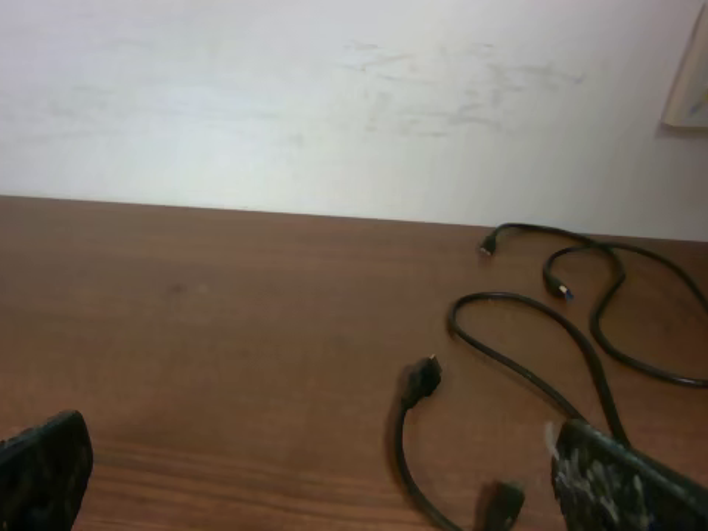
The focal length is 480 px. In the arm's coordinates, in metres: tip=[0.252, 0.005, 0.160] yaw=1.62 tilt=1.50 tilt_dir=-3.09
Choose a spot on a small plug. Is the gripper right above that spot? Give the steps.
Small plug: pixel (424, 381)
Spot straight below the gripper: below the picture
Error right in the picture ≈ 0.075 m
Error up in the picture ≈ 0.207 m
Picture right, in the arm's axes = (cos(yaw), sin(yaw)) = (cos(1.62), sin(1.62)) = (-0.049, 0.999)
Picture up, in the arm's axes = (-sin(yaw), cos(yaw)) = (-0.999, -0.049)
Move = error right * picture right + error up * picture up = 0.075 * (-0.049, 0.999) + 0.207 * (-0.999, -0.049) = (-0.210, 0.065) m
New position = tip + move = (0.252, 0.005) + (-0.210, 0.065) = (0.042, 0.070) m
Distance to move = sqrt((-0.210)^2 + 0.065^2) = 0.220 m
Lined up (within 0.02 m)? 0.220 >= 0.02, so no
